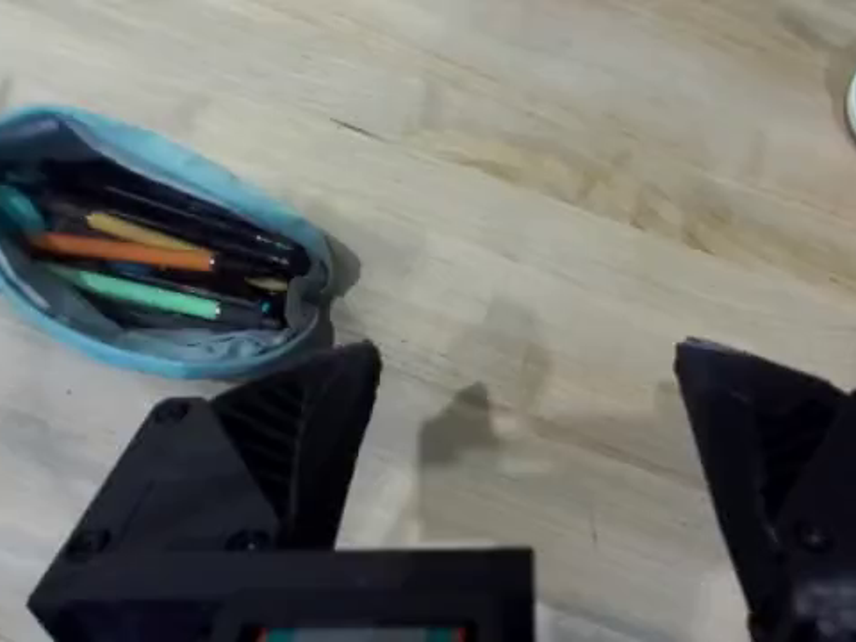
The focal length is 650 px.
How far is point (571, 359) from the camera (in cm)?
38.8
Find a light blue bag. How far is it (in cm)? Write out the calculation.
Position in the image: (41, 132)
Edge pixels: (77, 346), (177, 145)
Apparent span = √((177 - 77)² + (346 - 145)²) = 225 px
Physical span ≈ 10.5 cm
Distance from the camera = focal length · physical span / apparent span = 650 · 10.5 / 225 = 30.3 cm
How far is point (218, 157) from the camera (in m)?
0.40
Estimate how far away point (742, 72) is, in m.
0.42
